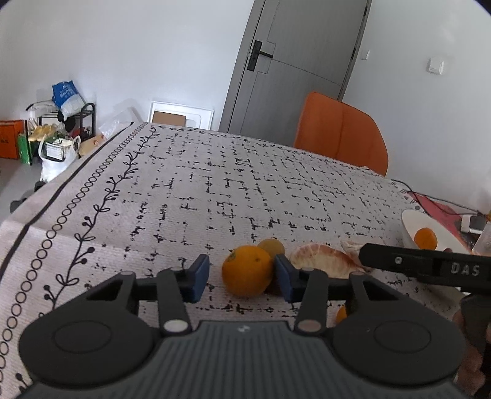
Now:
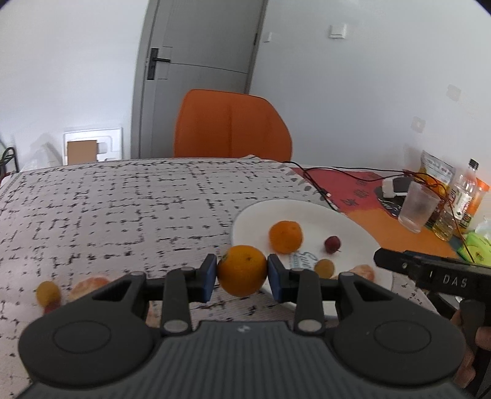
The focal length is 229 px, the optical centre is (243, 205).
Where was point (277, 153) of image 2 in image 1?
[375, 169]
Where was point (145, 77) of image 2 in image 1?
[246, 67]
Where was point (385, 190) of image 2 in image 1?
[463, 225]
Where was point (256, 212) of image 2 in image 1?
[408, 216]
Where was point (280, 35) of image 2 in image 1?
[379, 56]
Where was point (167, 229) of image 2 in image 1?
[344, 214]
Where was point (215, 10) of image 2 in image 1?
[319, 18]
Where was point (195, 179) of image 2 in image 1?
[341, 177]
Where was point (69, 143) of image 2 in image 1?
[156, 112]
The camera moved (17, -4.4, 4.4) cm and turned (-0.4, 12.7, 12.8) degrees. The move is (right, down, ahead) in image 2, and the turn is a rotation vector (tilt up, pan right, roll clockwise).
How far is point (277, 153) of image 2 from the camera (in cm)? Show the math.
Match in image 1: (375, 169)
Lens distortion: too large to triangulate
Depth ~ 85.0 cm
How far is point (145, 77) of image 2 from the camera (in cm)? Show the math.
Match in image 1: (246, 67)
Lens distortion: too large to triangulate
Depth ~ 128.0 cm
